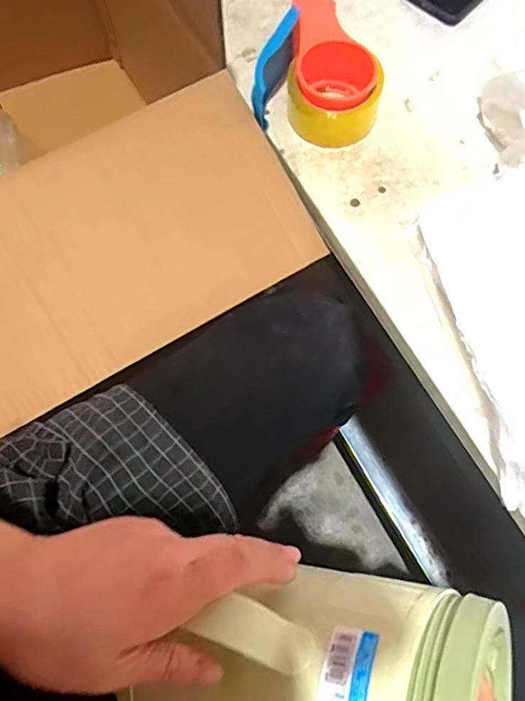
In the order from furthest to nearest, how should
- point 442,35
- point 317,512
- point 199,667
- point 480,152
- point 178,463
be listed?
point 317,512 → point 442,35 → point 480,152 → point 178,463 → point 199,667

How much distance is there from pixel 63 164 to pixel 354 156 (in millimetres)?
287

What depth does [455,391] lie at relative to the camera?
0.488m

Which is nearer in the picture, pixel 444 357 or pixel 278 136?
pixel 444 357

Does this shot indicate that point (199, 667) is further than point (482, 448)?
No

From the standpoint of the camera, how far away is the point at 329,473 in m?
1.065

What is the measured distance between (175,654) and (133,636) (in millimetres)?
24

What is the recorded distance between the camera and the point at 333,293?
48.8 centimetres

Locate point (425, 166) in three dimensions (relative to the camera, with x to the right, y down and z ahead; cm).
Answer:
(16.8, -18.9, 56.6)

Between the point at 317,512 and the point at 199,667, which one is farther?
the point at 317,512

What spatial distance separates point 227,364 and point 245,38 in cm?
39.9

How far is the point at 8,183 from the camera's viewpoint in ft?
1.669

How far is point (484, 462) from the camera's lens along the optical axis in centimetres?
46.2

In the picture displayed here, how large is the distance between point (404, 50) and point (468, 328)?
0.343 metres

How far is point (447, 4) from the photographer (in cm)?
64.6

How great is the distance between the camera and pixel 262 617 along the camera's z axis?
0.932 ft

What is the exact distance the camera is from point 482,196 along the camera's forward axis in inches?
20.66

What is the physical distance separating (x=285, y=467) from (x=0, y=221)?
27.37 inches

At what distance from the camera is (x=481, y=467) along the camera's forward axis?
46.0 centimetres

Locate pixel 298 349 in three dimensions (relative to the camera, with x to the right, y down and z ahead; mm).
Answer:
(29, -1, 438)

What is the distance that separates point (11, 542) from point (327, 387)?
0.838ft

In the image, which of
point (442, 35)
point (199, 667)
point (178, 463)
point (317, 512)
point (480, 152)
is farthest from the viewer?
point (317, 512)

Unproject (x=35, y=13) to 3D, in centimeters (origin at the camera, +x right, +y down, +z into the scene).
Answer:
(-43.1, -64.0, 106.6)
